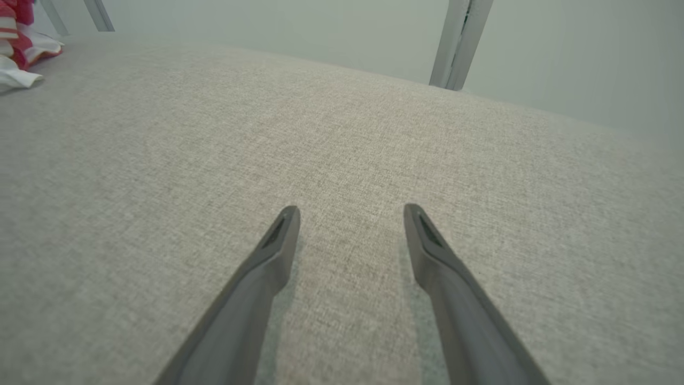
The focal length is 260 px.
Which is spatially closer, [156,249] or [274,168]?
[156,249]

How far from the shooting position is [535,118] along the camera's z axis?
0.221m

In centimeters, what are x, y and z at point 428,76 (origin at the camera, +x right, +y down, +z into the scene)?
(18.8, -25.1, 56.5)

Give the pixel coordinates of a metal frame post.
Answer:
(459, 42)

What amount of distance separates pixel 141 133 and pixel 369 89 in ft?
0.587

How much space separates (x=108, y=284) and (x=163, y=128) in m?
0.110

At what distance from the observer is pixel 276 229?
0.092 m

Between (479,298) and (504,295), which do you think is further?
(504,295)

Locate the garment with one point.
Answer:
[22, 37]

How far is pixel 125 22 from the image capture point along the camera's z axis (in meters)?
0.759

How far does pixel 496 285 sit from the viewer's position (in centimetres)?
10.2

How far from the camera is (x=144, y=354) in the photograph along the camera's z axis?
0.268ft

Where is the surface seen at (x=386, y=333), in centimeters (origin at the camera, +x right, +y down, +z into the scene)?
(1.5, 4.8, 8.8)

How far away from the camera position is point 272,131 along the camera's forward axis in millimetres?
171

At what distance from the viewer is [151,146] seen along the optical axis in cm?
15.5

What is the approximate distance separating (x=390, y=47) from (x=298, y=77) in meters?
0.394

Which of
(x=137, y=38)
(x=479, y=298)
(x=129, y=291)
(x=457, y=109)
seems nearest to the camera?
(x=479, y=298)

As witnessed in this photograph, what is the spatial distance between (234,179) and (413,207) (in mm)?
92

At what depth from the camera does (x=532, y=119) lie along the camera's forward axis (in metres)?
0.219
